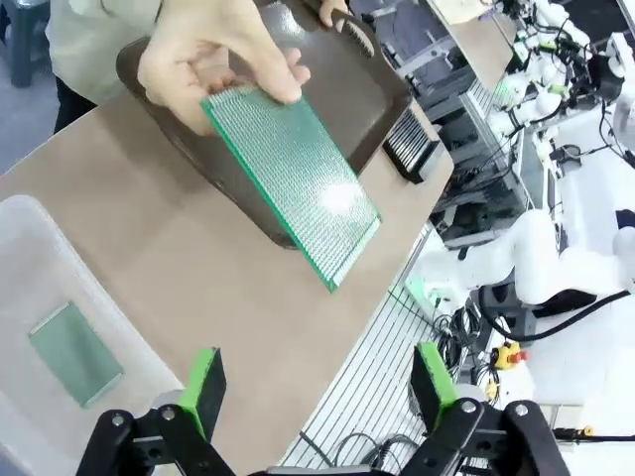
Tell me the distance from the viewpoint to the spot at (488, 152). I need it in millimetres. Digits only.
1747

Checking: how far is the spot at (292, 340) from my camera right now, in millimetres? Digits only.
572

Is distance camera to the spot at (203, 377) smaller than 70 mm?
no

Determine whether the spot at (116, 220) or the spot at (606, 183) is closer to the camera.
spot at (116, 220)

